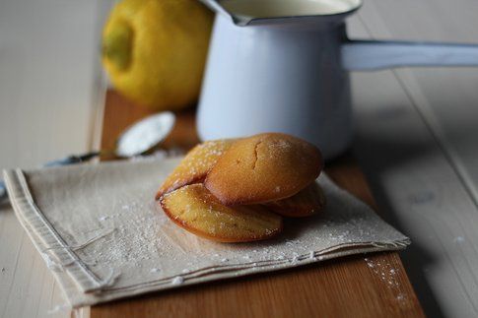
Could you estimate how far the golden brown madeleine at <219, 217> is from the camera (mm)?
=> 557 mm.
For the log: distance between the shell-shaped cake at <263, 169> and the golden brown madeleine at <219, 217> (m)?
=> 0.036 m.
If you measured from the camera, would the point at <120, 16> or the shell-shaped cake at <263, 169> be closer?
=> The shell-shaped cake at <263, 169>.
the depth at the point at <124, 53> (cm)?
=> 73.5 cm.
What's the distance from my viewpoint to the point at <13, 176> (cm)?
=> 62.7 cm.
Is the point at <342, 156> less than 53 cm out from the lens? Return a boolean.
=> False
